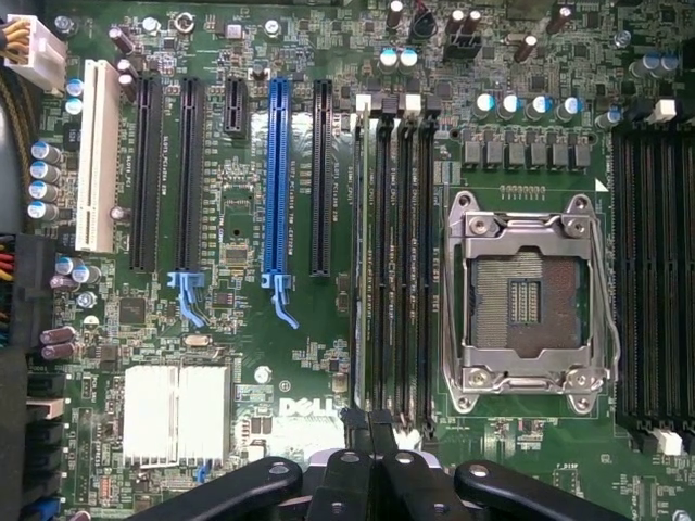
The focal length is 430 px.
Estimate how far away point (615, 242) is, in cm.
20.2
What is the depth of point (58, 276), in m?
0.19
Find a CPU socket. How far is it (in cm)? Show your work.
Location: (527, 319)
Opposite edges: (527, 393), (530, 213)
Size in pixels = sqrt((530 - 527)^2 + (393 - 213)^2) = 180 px
Real size ≈ 8.3 cm
Depth = focal length * real size / size in pixels = 430 * 8.3 / 180 = 19.8 cm
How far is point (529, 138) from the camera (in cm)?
20.3
